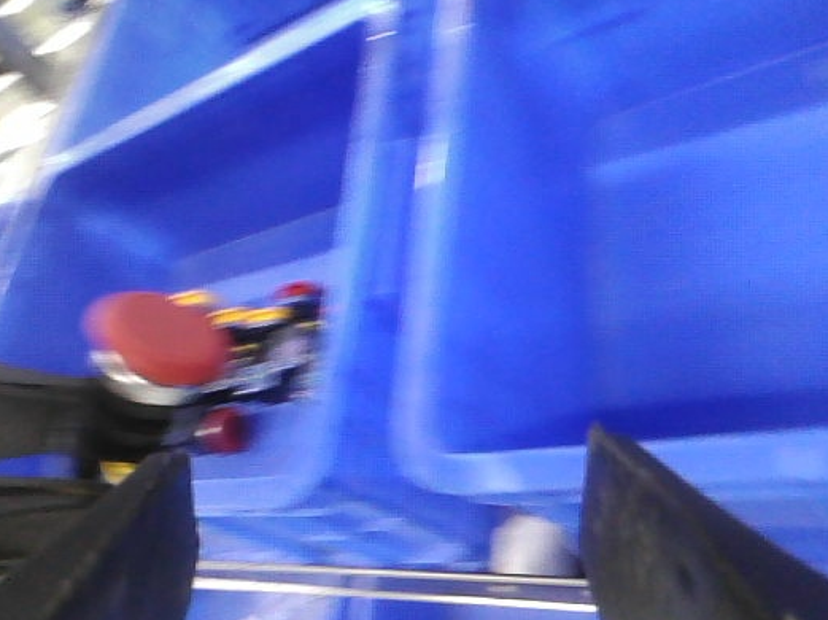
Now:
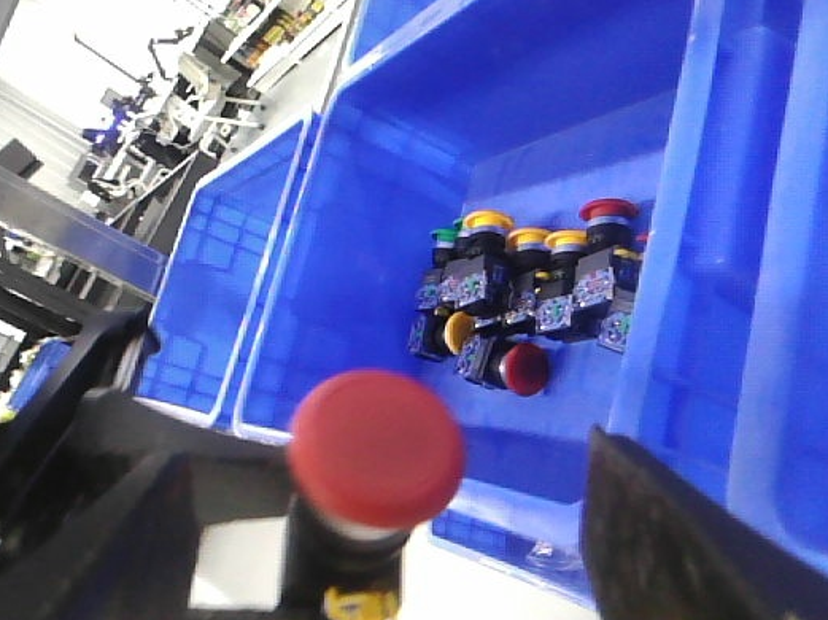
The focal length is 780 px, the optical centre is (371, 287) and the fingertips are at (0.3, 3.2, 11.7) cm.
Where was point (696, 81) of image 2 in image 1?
[366, 172]
